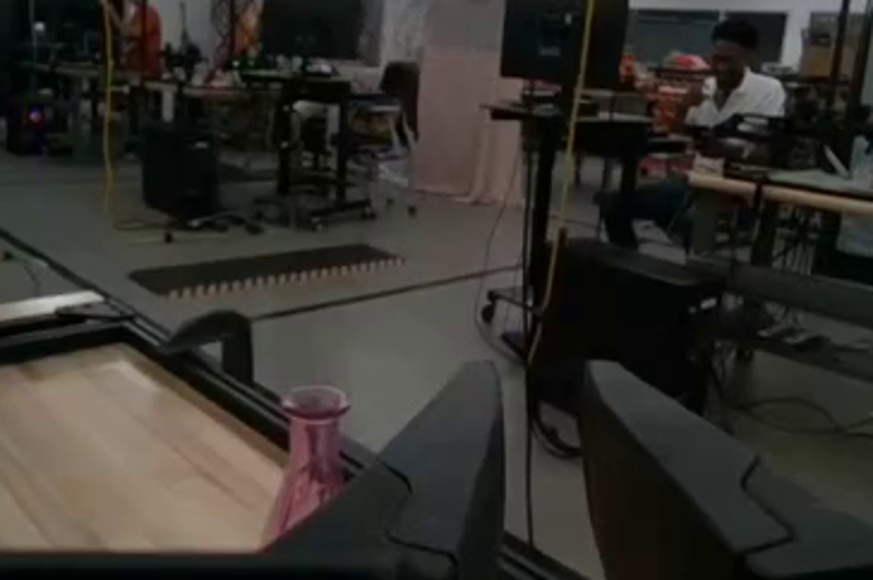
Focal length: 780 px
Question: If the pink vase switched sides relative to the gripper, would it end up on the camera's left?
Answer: No.

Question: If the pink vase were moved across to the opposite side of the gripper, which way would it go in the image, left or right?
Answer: Right.

